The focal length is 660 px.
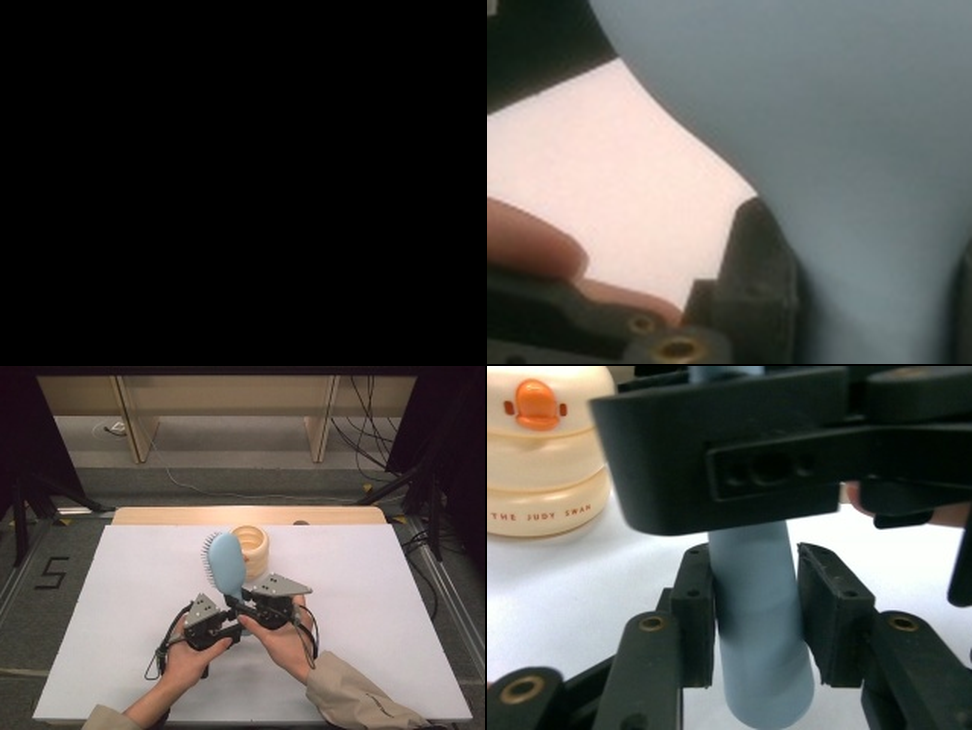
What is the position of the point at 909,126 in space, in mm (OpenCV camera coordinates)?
(21, -6, 74)

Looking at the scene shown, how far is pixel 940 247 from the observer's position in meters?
0.08

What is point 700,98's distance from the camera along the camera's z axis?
0.08 metres

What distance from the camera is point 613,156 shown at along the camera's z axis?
36.4 centimetres

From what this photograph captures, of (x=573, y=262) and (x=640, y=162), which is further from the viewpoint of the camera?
(x=640, y=162)

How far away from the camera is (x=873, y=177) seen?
79mm

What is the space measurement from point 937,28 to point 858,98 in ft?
0.04

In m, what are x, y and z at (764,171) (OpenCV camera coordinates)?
(0.005, -0.001, 0.084)

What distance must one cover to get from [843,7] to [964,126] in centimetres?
1.9

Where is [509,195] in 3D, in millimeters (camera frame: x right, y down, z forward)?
(-110, 7, 348)

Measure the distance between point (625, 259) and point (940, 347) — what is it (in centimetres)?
22.5

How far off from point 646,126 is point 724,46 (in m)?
0.31

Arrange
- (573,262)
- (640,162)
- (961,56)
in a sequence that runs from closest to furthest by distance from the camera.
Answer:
(961,56), (573,262), (640,162)

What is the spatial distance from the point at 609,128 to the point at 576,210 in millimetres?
73

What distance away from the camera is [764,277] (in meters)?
0.08

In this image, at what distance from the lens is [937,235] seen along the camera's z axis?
80mm

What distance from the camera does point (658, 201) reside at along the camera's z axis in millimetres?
326

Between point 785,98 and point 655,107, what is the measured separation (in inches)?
12.94

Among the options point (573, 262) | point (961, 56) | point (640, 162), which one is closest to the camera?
point (961, 56)

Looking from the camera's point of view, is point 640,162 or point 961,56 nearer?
point 961,56

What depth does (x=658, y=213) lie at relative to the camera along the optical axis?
0.32 metres

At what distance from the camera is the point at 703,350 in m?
0.07
